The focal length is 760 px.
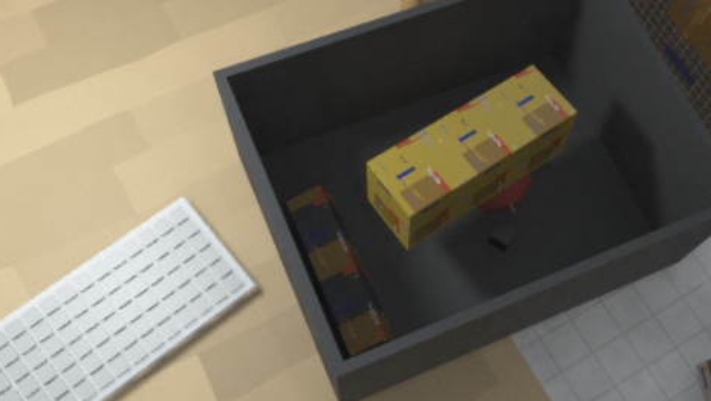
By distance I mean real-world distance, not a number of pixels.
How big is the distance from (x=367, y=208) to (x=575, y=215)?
231 mm

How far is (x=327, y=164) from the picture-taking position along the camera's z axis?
2.813 feet

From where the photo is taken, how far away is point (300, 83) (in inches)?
29.99

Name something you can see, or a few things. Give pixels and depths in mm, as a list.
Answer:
- keyboard (12, 392): 746 mm
- box (340, 271): 757 mm

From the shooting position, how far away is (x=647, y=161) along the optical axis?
2.580 ft

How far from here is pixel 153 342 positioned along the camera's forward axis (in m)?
0.765

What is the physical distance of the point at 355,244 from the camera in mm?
820

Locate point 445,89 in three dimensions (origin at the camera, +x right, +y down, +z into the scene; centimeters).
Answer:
(10.6, -12.9, 89.0)

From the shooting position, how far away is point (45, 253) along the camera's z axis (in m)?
0.820

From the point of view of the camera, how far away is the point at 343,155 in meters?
0.862

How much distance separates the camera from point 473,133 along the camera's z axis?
2.311ft

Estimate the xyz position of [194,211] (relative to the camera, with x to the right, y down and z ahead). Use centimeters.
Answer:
(-16.8, 1.3, 82.3)
